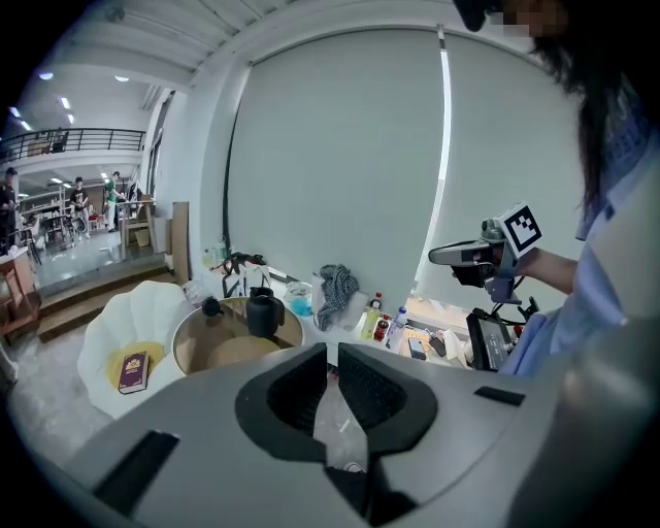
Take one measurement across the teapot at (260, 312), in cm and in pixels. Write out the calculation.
Real size ≈ 15.8 cm
Opposite edges: (245, 312), (284, 312)
Apparent size = 284 - 245 = 39 px
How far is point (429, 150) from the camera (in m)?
0.601
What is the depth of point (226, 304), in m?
0.807
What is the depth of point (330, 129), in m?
0.765
